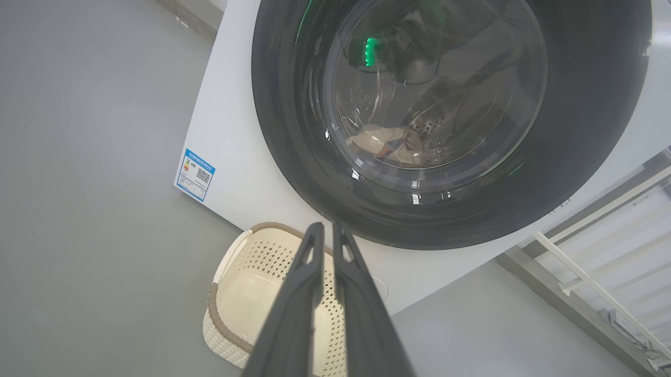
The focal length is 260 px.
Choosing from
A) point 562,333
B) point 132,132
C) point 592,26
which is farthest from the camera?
point 562,333

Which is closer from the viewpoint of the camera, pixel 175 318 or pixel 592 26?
pixel 592 26

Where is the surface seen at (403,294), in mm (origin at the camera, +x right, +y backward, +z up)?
(146, -574, -209)

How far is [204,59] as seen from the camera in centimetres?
100.3

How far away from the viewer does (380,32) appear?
13.67 inches

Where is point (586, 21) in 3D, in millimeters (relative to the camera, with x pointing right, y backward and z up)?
(266, -257, 195)

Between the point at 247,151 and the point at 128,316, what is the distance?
12.63 inches

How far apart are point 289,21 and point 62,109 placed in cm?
59.3

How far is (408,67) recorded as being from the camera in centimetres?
36.7

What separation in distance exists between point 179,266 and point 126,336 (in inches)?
5.37

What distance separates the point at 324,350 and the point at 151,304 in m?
0.329

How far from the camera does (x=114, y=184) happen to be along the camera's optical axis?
499mm

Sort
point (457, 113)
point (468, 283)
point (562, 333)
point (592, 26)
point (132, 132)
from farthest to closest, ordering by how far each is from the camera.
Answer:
point (562, 333) → point (468, 283) → point (132, 132) → point (457, 113) → point (592, 26)

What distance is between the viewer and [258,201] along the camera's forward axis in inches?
20.28

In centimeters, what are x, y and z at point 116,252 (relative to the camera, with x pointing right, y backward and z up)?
(-38.1, -42.3, -8.7)

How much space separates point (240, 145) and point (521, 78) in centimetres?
43.5

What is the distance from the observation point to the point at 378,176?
456mm

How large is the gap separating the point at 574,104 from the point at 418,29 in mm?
218

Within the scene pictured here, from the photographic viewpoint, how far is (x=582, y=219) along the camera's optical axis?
132.7 centimetres

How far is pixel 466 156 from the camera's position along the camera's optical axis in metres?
0.412

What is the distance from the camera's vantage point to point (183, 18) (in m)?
1.032

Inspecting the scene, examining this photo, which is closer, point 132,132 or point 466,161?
point 466,161

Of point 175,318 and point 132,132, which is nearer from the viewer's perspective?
point 175,318
